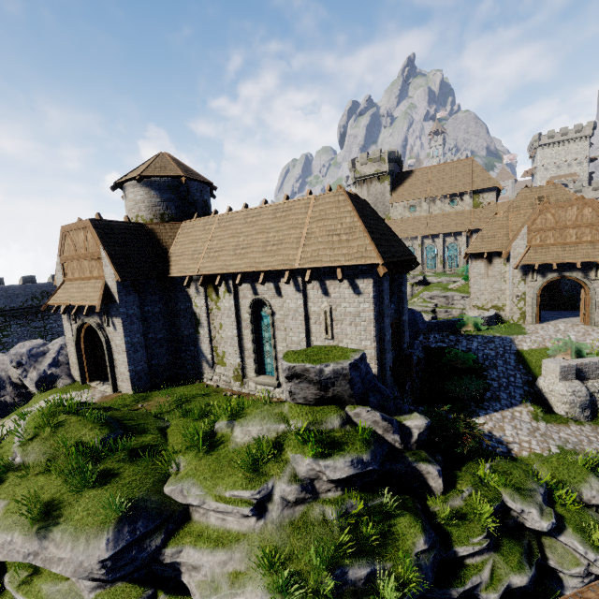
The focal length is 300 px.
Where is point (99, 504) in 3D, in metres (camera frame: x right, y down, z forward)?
(-5.07, 5.21, 7.59)

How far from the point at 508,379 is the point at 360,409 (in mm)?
12617

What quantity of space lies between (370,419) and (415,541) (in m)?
3.06

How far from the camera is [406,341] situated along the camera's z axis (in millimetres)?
15750

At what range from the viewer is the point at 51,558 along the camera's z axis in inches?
279

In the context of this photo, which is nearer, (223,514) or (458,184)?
(223,514)

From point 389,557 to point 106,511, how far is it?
280 inches

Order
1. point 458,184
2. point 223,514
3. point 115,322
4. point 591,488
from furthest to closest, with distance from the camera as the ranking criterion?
point 458,184, point 115,322, point 591,488, point 223,514

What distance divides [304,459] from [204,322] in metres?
9.92

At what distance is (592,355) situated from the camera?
16719mm

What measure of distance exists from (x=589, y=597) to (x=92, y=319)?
19.5 meters

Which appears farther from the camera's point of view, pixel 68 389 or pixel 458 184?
pixel 458 184

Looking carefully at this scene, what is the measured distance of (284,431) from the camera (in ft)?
29.7

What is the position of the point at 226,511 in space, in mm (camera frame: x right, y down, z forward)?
(-1856, 5356, 7566)

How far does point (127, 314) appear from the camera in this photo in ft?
49.6

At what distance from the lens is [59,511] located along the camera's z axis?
25.1 feet

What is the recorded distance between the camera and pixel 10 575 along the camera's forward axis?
29.5ft

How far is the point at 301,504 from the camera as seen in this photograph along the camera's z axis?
7879 mm

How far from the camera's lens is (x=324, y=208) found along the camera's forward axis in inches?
515

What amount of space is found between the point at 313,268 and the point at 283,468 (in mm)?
7074

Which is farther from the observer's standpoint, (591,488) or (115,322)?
(115,322)

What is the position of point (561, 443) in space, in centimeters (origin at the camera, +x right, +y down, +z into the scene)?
(1106, 607, 1266)

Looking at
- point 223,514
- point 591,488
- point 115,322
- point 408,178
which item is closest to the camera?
point 223,514
